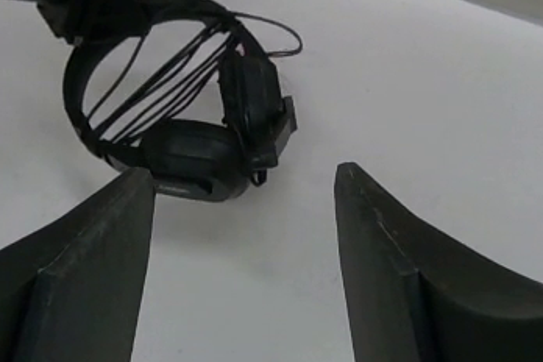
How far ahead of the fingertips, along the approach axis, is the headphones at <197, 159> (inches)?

Around 6.7 in.

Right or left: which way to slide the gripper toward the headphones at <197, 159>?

Left.

